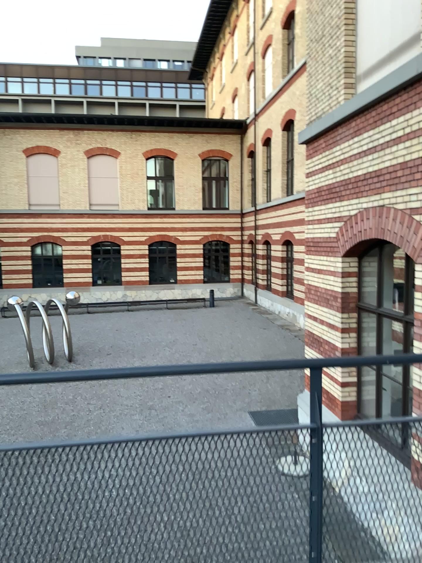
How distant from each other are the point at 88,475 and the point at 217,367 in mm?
522

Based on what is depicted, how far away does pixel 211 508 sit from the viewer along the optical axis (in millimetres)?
1470

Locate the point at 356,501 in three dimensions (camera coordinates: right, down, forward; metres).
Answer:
(0.48, 0.75, 1.54)

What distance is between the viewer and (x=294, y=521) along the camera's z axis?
4.99 ft

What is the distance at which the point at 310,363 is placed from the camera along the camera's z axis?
1465 millimetres

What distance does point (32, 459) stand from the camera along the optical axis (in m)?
1.38

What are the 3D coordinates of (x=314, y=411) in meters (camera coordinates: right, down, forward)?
(0.33, 0.44, 1.49)

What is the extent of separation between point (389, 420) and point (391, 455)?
121mm

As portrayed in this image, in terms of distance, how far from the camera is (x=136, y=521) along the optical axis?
1438mm

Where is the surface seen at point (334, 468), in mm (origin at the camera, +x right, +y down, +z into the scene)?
(405, 631, 1522)

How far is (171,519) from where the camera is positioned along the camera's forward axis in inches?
57.2

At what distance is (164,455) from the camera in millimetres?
1438

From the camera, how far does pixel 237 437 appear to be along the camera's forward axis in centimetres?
147

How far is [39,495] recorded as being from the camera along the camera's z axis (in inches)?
54.6
